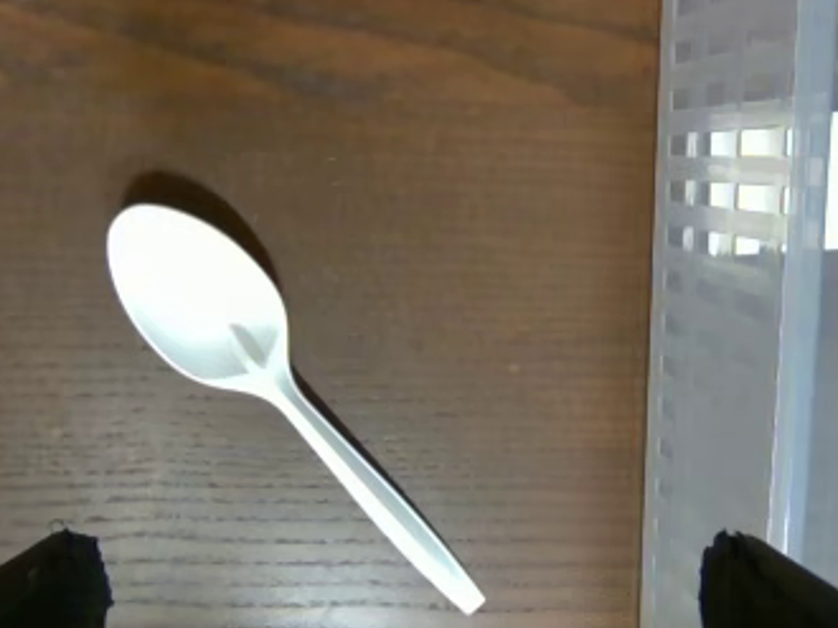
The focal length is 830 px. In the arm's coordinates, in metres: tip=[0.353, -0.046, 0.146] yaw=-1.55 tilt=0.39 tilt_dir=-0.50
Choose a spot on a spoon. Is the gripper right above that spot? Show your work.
Spoon: pixel (199, 296)
Going straight down, the gripper lands at: (287, 340)
Error right in the picture ≈ -0.025 m
Error up in the picture ≈ 0.014 m
Picture right, in the arm's axes = (cos(yaw), sin(yaw)) = (cos(-1.55), sin(-1.55)) = (0.021, -1.000)
Picture up, in the arm's axes = (-sin(yaw), cos(yaw)) = (1.000, 0.021)
Move = error right * picture right + error up * picture up = -0.025 * (0.021, -1.000) + 0.014 * (1.000, 0.021) = (0.013, 0.025) m
Goal = tip + move = (0.353, -0.046) + (0.013, 0.025) = (0.366, -0.021) m
Length of the move = sqrt(0.013^2 + 0.025^2) = 0.028 m
Lined up (within 0.02 m)? 0.028 >= 0.02, so no
